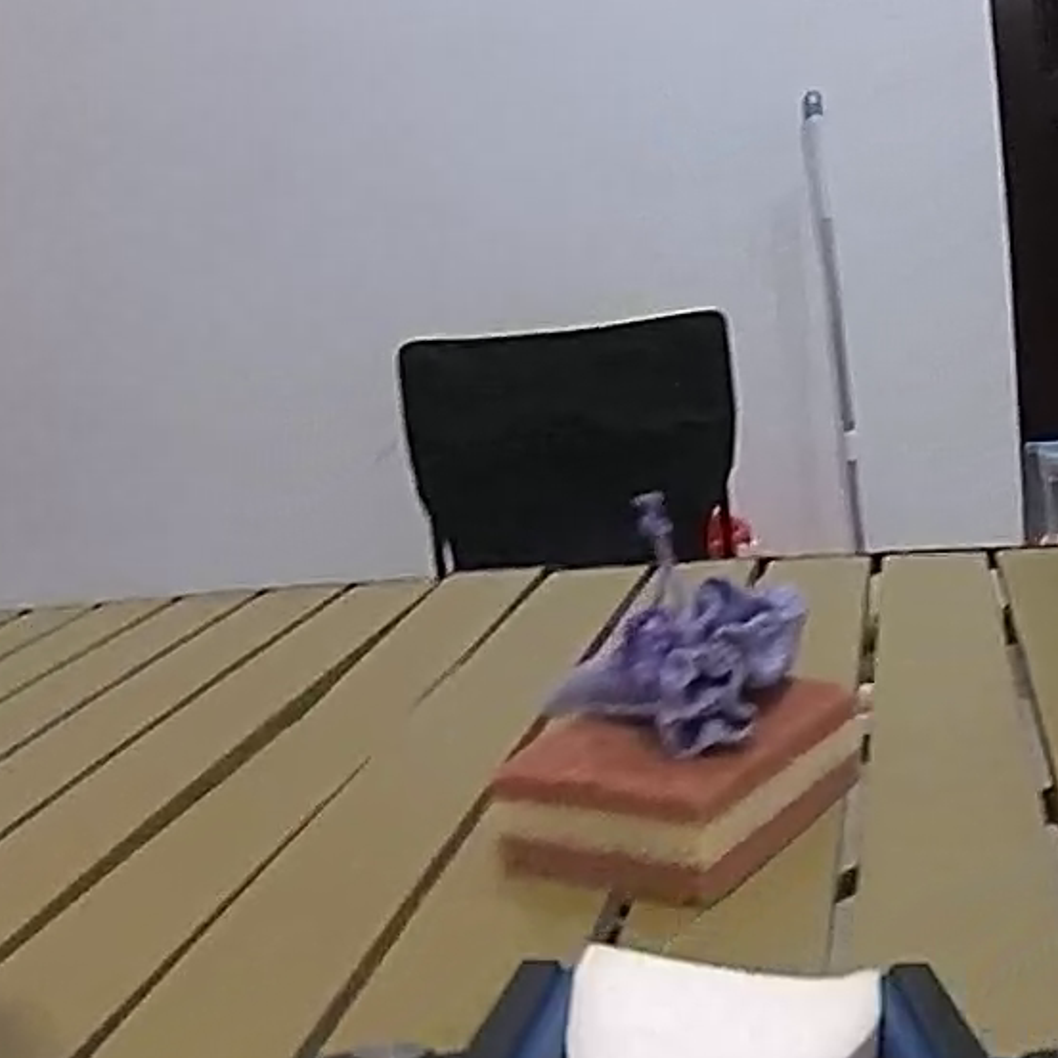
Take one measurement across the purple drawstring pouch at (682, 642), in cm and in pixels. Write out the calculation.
Real size ≈ 5.1 cm
Endpoints: (624, 616), (783, 688)
Size in pixels = √((783 − 624)² + (688 − 616)²) = 175 px
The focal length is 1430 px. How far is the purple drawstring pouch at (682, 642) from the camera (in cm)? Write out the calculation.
Distance = focal length × real size ÷ size in pixels = 1430 × 5.1 ÷ 175 = 41.7 cm
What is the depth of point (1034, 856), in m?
0.388
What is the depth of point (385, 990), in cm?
34.3
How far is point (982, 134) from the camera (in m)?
1.798
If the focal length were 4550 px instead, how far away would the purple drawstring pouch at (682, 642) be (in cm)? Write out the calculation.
Distance = focal length × real size ÷ size in pixels = 4550 × 5.1 ÷ 175 = 132.6 cm
